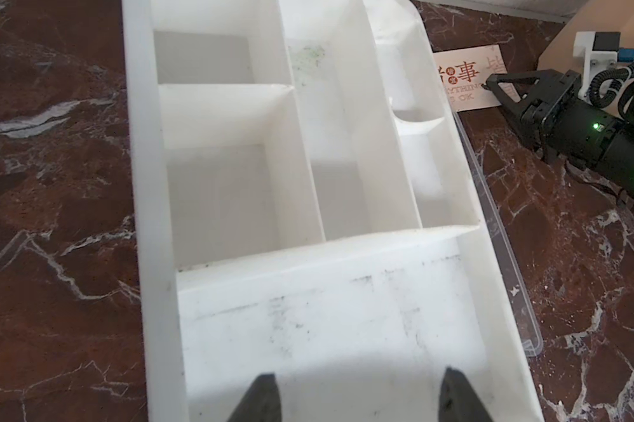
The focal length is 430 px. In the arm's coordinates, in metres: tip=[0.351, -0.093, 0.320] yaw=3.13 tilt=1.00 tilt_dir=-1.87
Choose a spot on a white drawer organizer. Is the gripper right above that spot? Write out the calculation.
White drawer organizer: at (347, 245)
Where the gripper would land: (203, 387)
Offset right in the image: about 0.018 m
Offset up in the image: about 0.047 m
Image right, in the arm's axes = (cos(yaw), sin(yaw)) = (cos(3.13), sin(3.13)) = (-1.000, 0.012)
Image up, in the arm's axes = (-sin(yaw), cos(yaw)) = (-0.012, -1.000)
Move = offset right * image right + offset up * image up = 0.018 * (-1.000, 0.012) + 0.047 * (-0.012, -1.000) = (-0.019, -0.047) m
Goal = tip + move = (0.351, -0.093) + (-0.019, -0.047) = (0.332, -0.140) m
Distance to move = sqrt((-0.019)^2 + (-0.047)^2) = 0.051 m
Lined up (within 0.02 m)? 0.051 >= 0.02, so no
